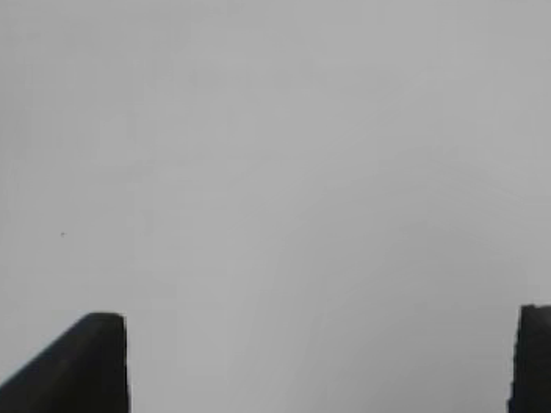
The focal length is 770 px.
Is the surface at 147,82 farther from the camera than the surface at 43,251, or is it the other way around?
The surface at 147,82.
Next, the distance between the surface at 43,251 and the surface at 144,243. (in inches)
2.1in.
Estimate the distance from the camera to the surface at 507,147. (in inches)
17.3in.
